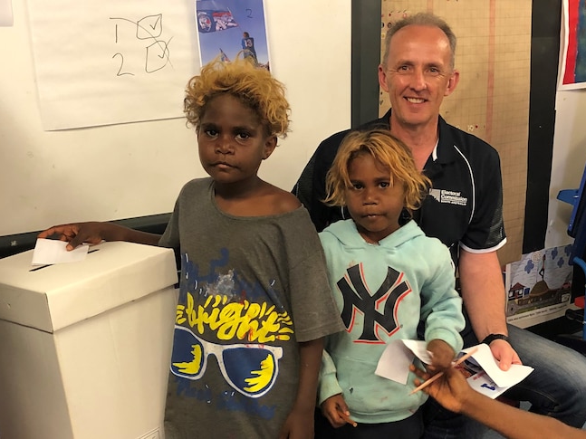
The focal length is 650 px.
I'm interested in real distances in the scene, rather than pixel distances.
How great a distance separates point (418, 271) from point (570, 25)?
1.55m

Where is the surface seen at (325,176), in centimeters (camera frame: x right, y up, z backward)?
(8, 10, -158)

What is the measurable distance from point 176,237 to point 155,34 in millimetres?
514

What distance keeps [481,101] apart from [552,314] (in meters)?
1.06

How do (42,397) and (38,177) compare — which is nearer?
(42,397)

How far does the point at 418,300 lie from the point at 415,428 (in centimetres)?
27

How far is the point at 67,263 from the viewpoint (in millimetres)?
1225

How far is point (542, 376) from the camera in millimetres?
1635

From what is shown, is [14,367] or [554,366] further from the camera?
[554,366]

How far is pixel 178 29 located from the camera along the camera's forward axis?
1.58 metres

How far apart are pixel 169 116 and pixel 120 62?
0.18 meters

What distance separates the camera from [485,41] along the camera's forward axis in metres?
2.18

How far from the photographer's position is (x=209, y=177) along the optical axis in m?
1.34

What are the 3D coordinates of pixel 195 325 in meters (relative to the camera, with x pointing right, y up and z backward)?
(-0.19, -0.20, -1.25)

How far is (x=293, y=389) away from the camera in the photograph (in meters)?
1.23

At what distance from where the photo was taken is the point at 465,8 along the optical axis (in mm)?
2089

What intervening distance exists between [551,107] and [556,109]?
0.04m

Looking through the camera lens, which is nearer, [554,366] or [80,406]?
[80,406]

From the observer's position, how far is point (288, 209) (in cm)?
124

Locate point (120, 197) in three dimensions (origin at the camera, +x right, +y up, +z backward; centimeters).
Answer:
(-42, 5, -159)

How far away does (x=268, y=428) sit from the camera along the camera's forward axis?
1216mm
